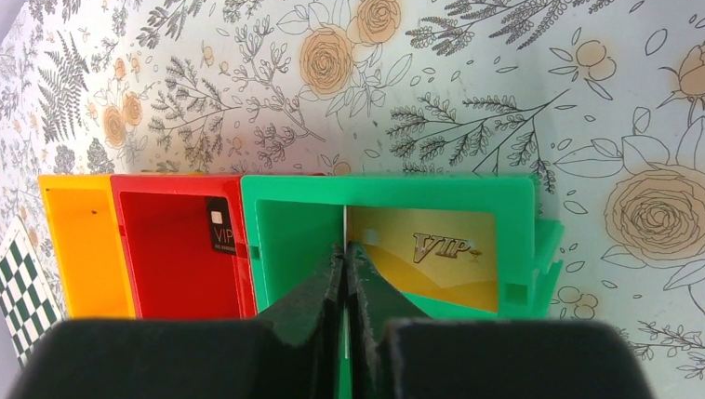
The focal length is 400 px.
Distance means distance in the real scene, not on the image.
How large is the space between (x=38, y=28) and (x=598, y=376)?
57.7cm

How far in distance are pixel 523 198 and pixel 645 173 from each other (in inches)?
3.29

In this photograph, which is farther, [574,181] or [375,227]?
[375,227]

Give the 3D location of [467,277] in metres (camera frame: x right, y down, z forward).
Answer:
(0.053, 0.036, 0.186)

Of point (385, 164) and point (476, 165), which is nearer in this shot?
point (476, 165)

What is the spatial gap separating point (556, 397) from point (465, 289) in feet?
0.542

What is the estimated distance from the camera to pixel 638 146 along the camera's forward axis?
16.2 cm

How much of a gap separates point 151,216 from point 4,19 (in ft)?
1.359

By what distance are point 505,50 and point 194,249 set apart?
0.766ft

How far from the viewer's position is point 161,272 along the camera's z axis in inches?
10.49

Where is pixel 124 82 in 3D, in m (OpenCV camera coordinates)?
(-0.207, -0.106, 0.359)

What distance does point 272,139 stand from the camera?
0.272 meters

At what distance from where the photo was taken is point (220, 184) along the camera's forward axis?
18.7 centimetres

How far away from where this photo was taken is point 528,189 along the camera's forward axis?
116 millimetres

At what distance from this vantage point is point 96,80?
386mm

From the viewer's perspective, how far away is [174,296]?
0.905 ft

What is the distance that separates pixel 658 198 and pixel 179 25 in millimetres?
318

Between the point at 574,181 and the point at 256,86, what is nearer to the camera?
the point at 574,181

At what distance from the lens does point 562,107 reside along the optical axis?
0.571 feet

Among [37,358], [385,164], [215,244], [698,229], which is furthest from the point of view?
[215,244]

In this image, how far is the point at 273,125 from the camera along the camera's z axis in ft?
0.881

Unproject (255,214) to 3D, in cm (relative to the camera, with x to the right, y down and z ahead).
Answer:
(-4.3, 0.7, 17.6)

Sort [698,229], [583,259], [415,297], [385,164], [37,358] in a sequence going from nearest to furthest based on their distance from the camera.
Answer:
1. [37,358]
2. [698,229]
3. [583,259]
4. [415,297]
5. [385,164]
